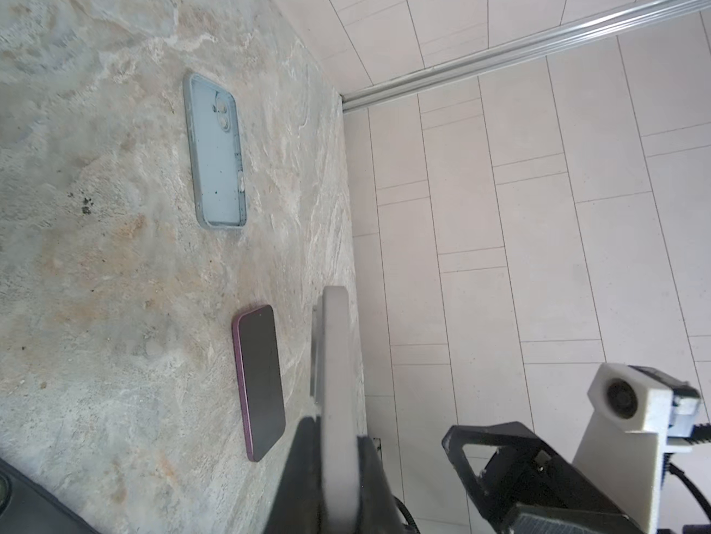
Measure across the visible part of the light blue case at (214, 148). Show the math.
Real size ~ 15.3 cm
Opposite edges: (208, 80), (223, 227)
Apparent size = sqrt((223 - 208)**2 + (227 - 80)**2) = 148 px
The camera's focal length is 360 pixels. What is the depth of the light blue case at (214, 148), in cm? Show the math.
Depth = focal length * real size / apparent size = 360 * 15.3 / 148 = 37.2 cm
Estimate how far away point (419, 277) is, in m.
0.80
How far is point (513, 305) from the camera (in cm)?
71.7
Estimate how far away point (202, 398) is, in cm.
33.5
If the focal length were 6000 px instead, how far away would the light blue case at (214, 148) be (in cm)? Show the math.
Depth = focal length * real size / apparent size = 6000 * 15.3 / 148 = 620.3 cm
